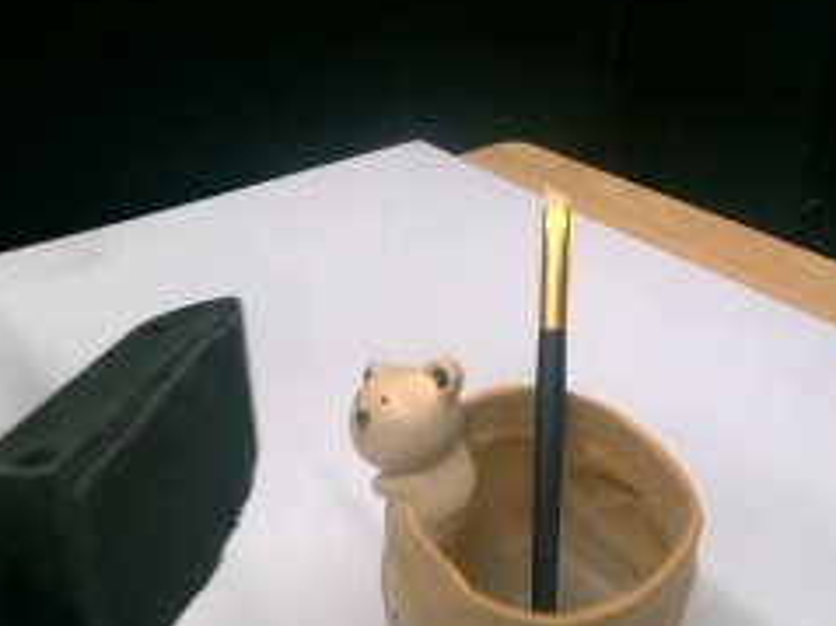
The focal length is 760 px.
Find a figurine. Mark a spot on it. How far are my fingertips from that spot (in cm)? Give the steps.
Where the fingertips would meet: pixel (565, 341), depth ~ 11.2 cm
Figurine: pixel (407, 403), depth ~ 17.3 cm
Forward = object depth - fingertip depth = 17.3 - 11.2 = 6.1 cm
Right of the fingertips ~ -3.1 cm
Down from the fingertips ~ 1.9 cm
Distance = sqrt(forward**2 + right**2 + down**2) = sqrt(6.1**2 + (-3.1)**2 + 1.9**2) = 7.1 cm
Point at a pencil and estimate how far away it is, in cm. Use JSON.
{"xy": [550, 389], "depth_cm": 19.7}
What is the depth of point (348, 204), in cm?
51.6
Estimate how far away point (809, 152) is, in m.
1.49
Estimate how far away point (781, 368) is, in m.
0.35
